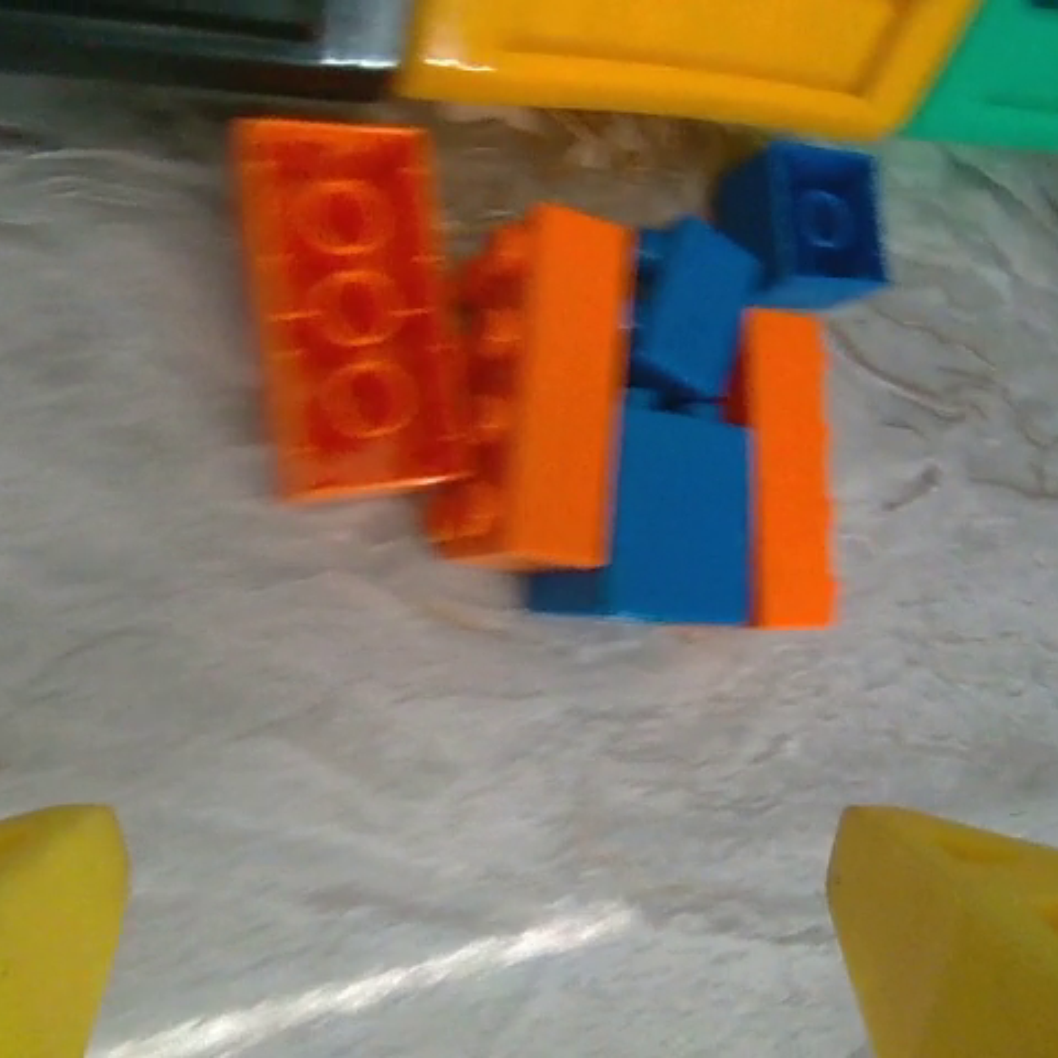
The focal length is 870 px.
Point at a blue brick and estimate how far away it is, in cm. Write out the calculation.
Location: (677, 571)
Opposite edges: (635, 618), (653, 407)
Span in pixels = √((653 - 635)² + (618 - 407)²) = 212 px
Real span ≈ 3.9 cm
Depth = focal length × real span / span in pixels = 870 × 3.9 / 212 = 16.0 cm
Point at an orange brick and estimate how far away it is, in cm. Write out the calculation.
Location: (362, 369)
Opposite edges: (328, 125), (377, 492)
Span in pixels = √((377 - 328)² + (492 - 125)²) = 370 px
Real span ≈ 6.3 cm
Depth = focal length × real span / span in pixels = 870 × 6.3 / 370 = 14.8 cm
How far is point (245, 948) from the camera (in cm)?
15.3
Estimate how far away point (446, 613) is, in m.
0.173
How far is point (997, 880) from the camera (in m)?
0.071
